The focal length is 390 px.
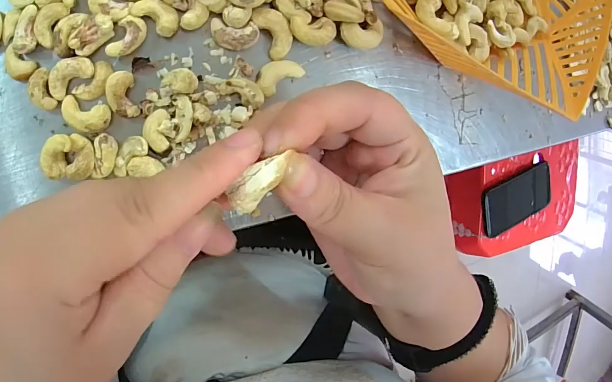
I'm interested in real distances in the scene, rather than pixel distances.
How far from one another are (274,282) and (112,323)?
214 mm

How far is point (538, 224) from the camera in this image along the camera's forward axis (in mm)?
617

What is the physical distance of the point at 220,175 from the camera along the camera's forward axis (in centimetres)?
10.4

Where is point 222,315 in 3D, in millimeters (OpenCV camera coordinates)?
(-58, 90, 267)

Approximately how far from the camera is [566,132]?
292mm

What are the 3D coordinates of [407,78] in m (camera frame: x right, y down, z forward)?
(0.066, -0.070, 0.234)

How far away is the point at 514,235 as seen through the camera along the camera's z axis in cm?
59.5

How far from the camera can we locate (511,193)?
0.543 meters

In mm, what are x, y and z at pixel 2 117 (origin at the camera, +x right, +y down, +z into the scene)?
(-165, -46, 166)

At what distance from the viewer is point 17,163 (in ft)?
0.569

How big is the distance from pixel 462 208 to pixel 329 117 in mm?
527

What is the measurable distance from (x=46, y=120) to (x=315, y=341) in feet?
0.759

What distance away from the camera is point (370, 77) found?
0.739ft

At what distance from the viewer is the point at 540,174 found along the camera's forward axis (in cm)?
57.2

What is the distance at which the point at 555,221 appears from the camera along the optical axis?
2.106ft

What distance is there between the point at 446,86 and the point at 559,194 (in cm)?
54.6
